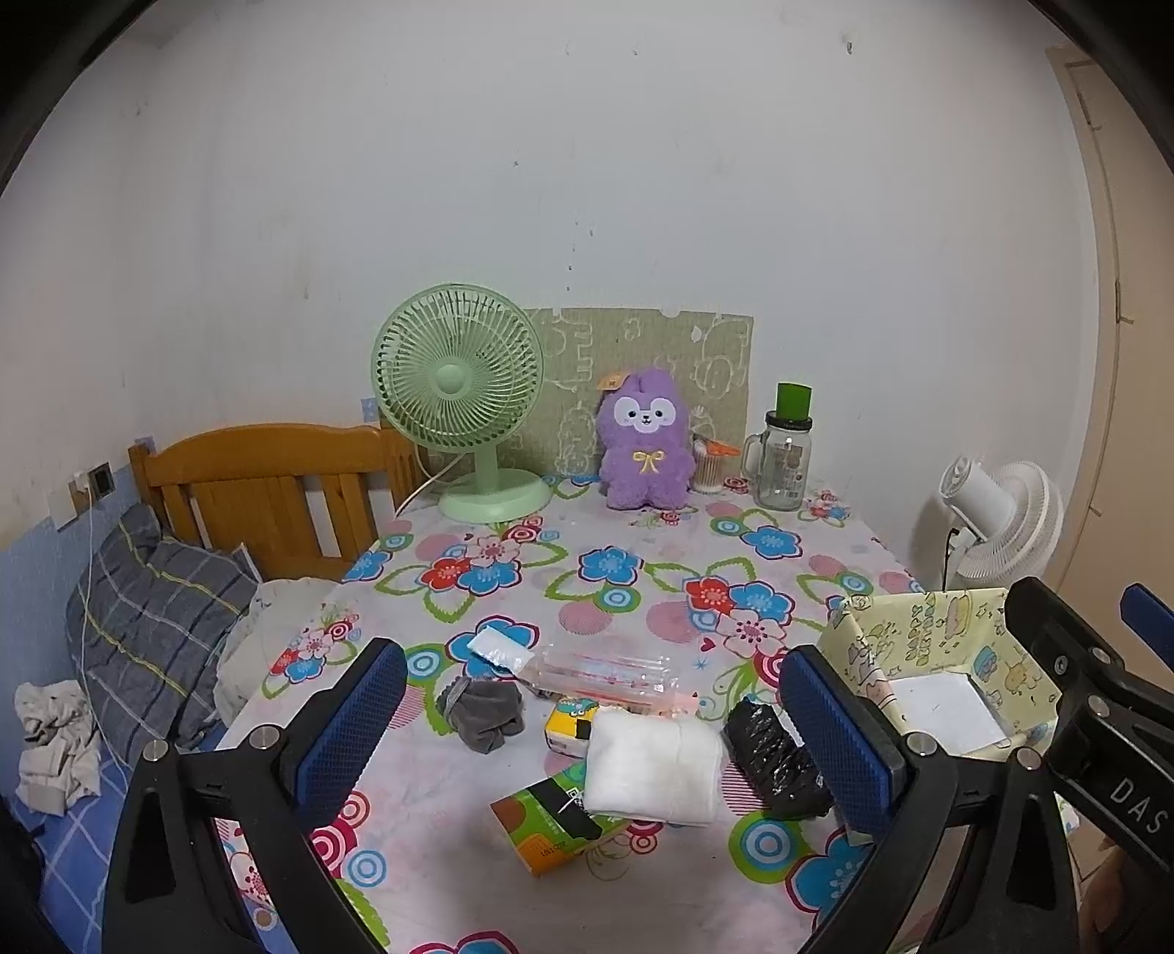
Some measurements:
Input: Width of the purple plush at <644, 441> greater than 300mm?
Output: no
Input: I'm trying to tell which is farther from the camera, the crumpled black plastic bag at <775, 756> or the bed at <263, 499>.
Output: bed
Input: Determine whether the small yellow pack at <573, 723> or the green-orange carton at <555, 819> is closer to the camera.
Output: green-orange carton
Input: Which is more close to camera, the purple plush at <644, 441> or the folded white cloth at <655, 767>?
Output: folded white cloth
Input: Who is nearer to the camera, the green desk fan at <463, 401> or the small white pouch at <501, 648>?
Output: small white pouch
